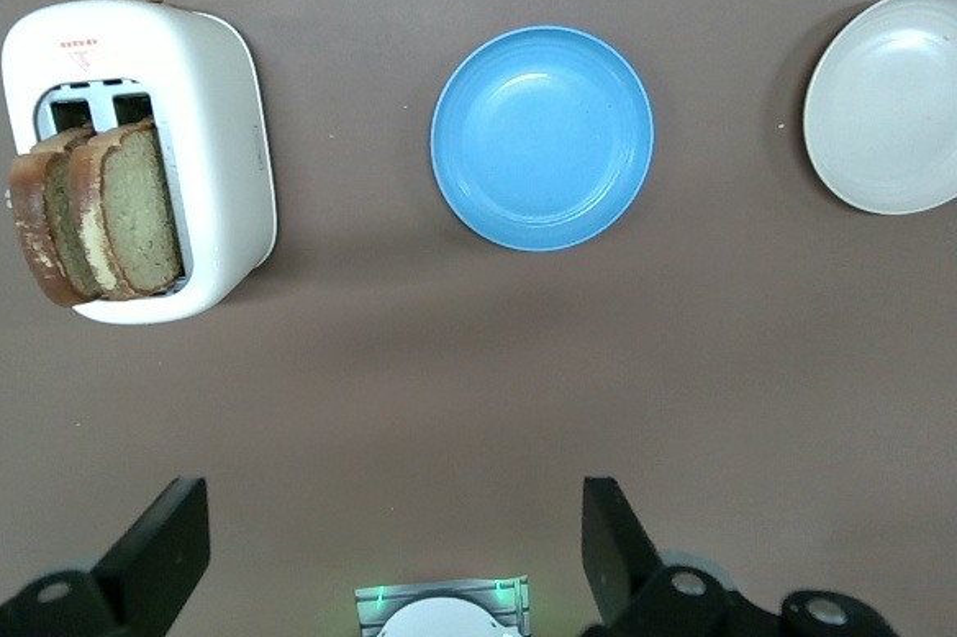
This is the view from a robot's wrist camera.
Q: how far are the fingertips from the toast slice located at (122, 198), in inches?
~12.1 inches
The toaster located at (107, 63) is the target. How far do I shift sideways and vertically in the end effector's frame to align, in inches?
left 8.1 inches, then up 6.4 inches
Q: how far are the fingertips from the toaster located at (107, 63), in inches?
~14.5 inches
